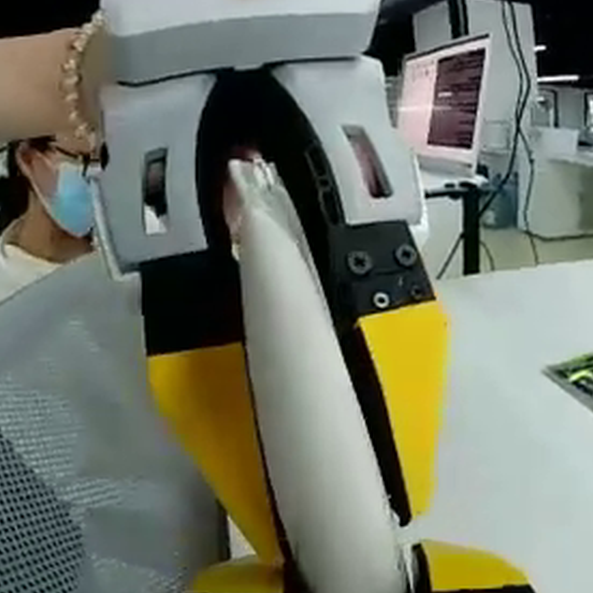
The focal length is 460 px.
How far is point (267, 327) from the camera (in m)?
0.08
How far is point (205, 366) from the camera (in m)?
0.09
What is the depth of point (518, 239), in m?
3.54
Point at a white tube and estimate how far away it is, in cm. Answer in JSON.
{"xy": [338, 521], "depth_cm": 8.3}
